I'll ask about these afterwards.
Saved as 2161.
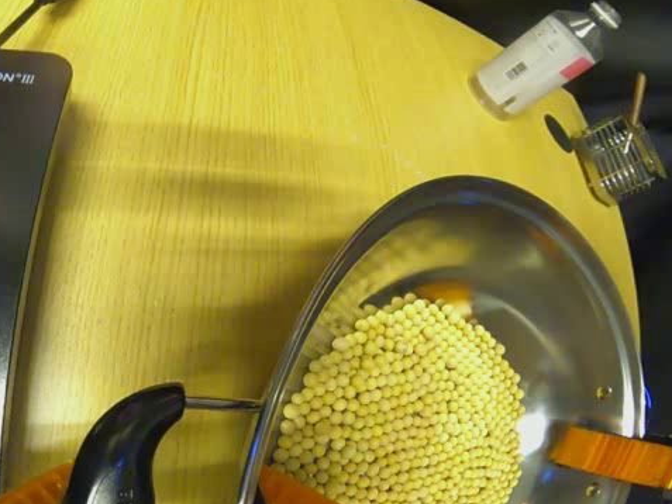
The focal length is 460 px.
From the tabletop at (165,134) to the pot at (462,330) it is 7.8 in.
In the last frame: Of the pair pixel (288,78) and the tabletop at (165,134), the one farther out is pixel (288,78).
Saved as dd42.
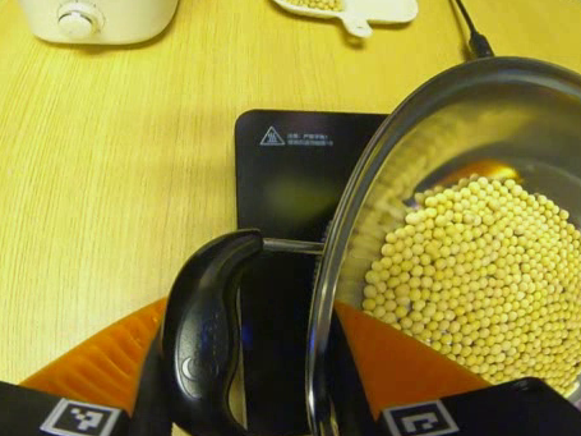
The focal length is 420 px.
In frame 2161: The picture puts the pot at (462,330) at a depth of 9.7 in.
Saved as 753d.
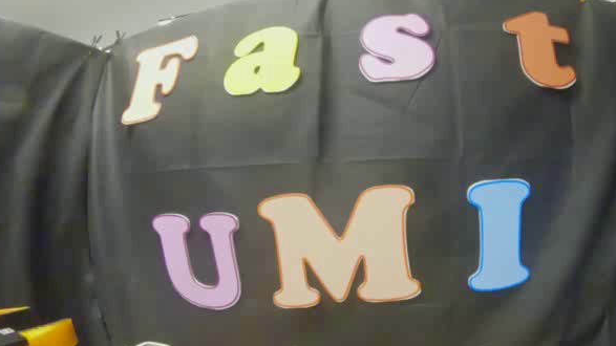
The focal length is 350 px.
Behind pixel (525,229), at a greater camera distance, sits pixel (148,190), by 8.0 in.
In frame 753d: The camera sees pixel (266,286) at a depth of 30.7 in.
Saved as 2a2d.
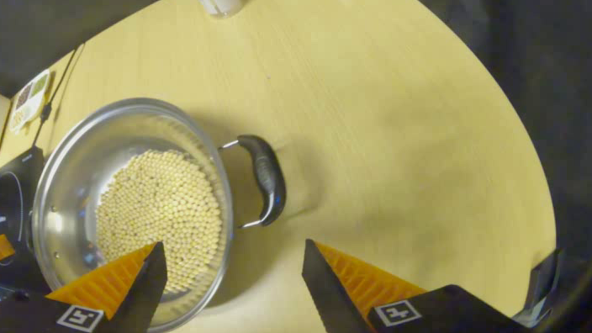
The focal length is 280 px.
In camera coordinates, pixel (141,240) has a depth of 10.5 in.
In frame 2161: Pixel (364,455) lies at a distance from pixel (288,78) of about 9.7 in.
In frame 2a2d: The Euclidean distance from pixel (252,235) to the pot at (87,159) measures 9.2 in.
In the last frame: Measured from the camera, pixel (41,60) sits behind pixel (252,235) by 4.7 in.
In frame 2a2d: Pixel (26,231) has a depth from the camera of 9.4 in.
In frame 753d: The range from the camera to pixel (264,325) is 30.7 in.
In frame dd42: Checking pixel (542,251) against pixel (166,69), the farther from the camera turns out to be pixel (166,69).
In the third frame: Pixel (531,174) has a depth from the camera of 25.8 in.
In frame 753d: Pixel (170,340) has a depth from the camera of 33.3 in.
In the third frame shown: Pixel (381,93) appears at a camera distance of 28.7 in.
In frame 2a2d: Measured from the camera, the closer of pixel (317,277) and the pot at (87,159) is pixel (317,277).
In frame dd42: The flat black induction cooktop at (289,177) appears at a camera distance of 9.0 in.
